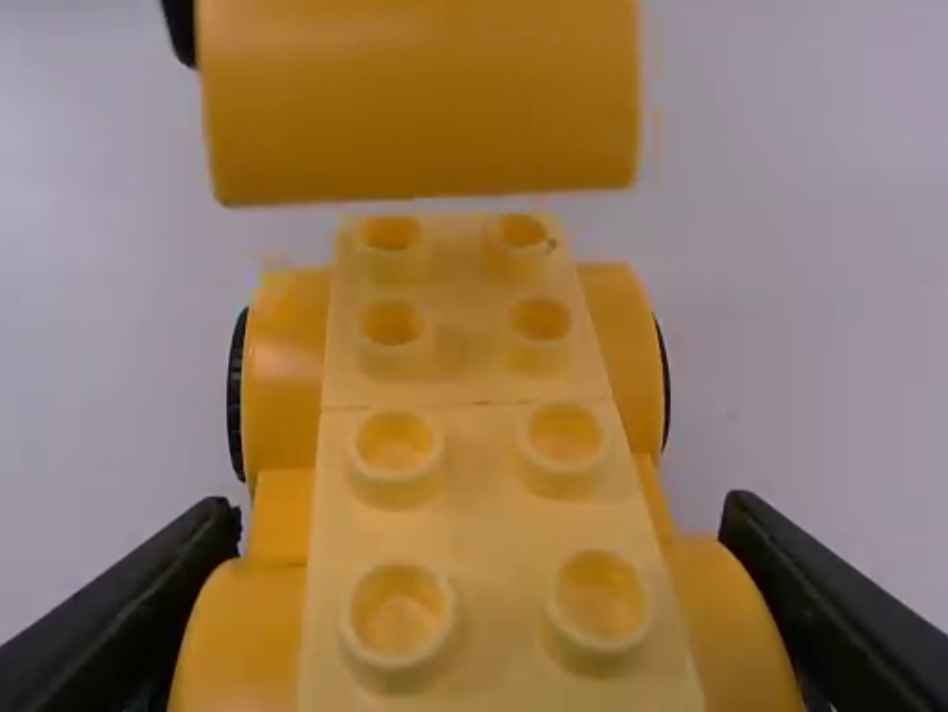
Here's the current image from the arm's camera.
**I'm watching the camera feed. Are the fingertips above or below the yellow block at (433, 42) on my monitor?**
Below.

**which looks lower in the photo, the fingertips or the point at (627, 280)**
The fingertips.

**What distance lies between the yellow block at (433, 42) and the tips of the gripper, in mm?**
65 mm.

